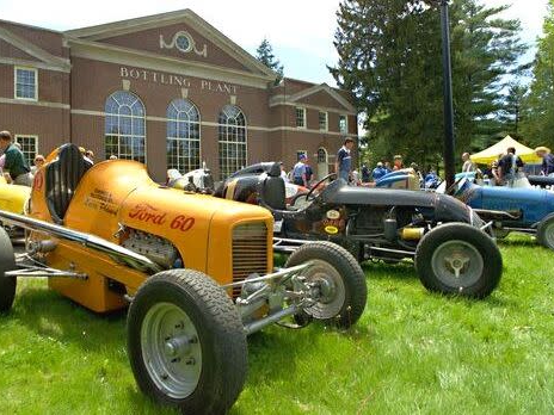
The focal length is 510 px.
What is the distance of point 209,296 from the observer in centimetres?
250

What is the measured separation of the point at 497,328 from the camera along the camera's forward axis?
4.12 meters

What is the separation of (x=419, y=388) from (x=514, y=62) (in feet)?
166

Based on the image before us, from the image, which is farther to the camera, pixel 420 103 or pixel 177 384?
pixel 420 103

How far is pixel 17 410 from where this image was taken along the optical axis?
8.63ft

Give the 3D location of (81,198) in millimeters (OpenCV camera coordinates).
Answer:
(-1676, -77, 4283)

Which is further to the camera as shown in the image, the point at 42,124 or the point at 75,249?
the point at 42,124

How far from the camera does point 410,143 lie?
119ft

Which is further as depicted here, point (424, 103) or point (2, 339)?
point (424, 103)

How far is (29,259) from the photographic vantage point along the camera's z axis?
4.62 metres

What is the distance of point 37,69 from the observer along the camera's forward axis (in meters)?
23.7

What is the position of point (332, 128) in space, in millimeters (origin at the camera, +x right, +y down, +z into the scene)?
(4205, -6059, 39146)

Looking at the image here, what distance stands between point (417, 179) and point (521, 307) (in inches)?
131

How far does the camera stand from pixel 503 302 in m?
4.97

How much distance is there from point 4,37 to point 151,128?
8977 mm

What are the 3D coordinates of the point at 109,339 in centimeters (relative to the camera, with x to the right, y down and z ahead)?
(-123, 97, 366)

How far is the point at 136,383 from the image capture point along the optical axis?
9.26 ft

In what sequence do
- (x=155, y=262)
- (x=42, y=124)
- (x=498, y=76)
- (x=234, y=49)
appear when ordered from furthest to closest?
(x=498, y=76) > (x=234, y=49) > (x=42, y=124) > (x=155, y=262)

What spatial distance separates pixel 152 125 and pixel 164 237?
27.1m

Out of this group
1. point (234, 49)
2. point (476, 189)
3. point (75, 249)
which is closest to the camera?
point (75, 249)

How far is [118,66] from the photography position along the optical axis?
90.9 ft

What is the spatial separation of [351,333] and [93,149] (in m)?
25.3

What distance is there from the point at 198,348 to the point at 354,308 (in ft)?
5.06
